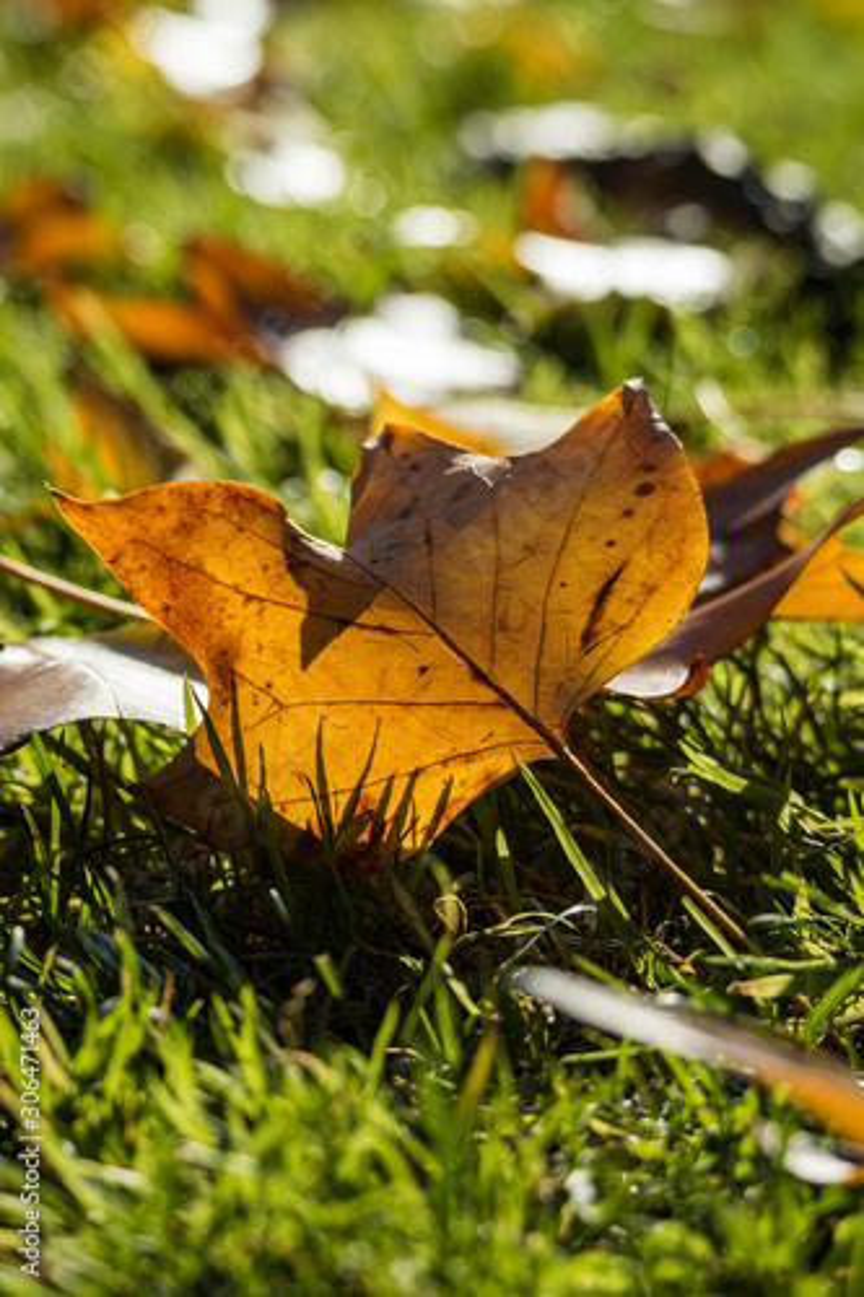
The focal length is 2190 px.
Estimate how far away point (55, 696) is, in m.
0.413
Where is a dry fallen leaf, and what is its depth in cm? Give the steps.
Pixel: (411, 618)
Endpoints: (151, 784), (701, 520)
Apparent size = √((701 − 151)² + (784 − 520)²) = 610 px
Physical size ≈ 11.5 cm
Distance = focal length × physical size / apparent size = 2190 × 11.5 / 610 = 41.3 cm
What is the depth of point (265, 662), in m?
0.412
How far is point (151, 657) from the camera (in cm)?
45.2
